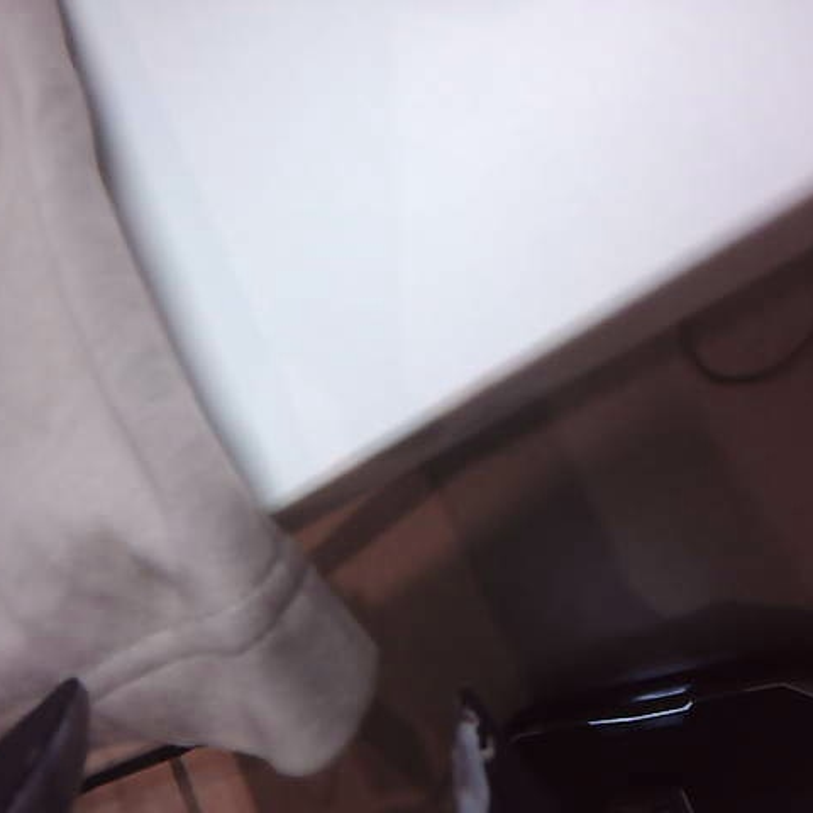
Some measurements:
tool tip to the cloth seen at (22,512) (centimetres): 7.3
